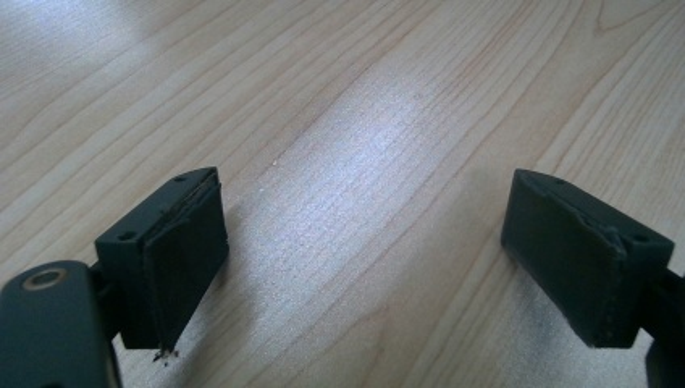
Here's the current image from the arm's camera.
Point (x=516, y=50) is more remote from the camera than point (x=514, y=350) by 0.04 metres.
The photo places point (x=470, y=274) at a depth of 0.10 metres.
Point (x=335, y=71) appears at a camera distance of 0.13 metres.
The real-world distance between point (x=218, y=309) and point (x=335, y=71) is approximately 0.09 metres.
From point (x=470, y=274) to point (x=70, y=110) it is 0.14 metres.
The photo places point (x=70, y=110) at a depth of 0.12 metres.
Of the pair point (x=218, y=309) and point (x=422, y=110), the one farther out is point (x=422, y=110).
